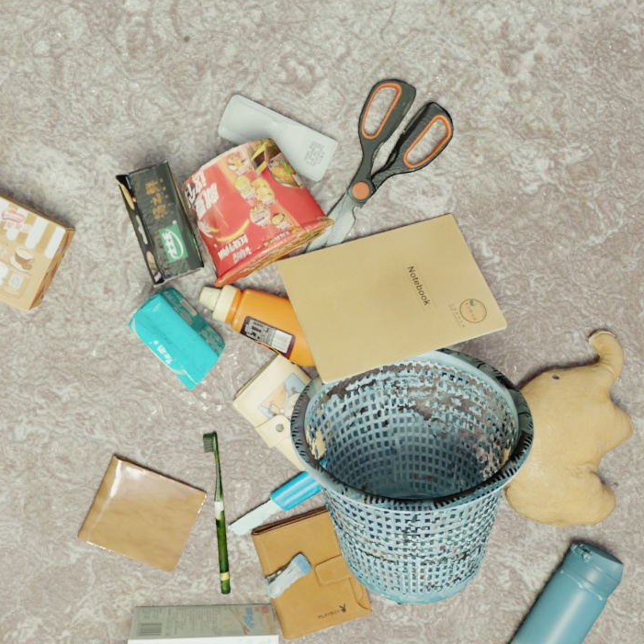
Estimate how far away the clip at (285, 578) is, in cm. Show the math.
Edge pixels: (267, 592), (308, 560)
Real size ≈ 5.7 cm
Apparent size = sqrt((308 - 267)^2 + (592 - 560)^2) = 52 px
Focal length ≈ 840 px
Depth = focal length * real size / apparent size = 840 * 5.7 / 52 = 92.1 cm
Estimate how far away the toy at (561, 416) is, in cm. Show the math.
Edge pixels: (592, 333), (563, 527)
Real size ≈ 21.7 cm
Apparent size = sqrt((592 - 563)^2 + (527 - 333)^2) = 196 px
Depth = focal length * real size / apparent size = 840 * 21.7 / 196 = 93.0 cm
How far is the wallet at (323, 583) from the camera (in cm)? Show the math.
Edge pixels: (293, 516), (330, 627)
Real size ≈ 13.2 cm
Apparent size = sqrt((330 - 293)^2 + (627 - 516)^2) = 117 px
Depth = focal length * real size / apparent size = 840 * 13.2 / 117 = 94.8 cm
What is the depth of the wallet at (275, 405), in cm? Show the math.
Edge pixels: (235, 397), (305, 469)
Real size ≈ 11.1 cm
Apparent size = sqrt((305 - 235)^2 + (469 - 397)^2) = 100 px
Depth = focal length * real size / apparent size = 840 * 11.1 / 100 = 93.2 cm
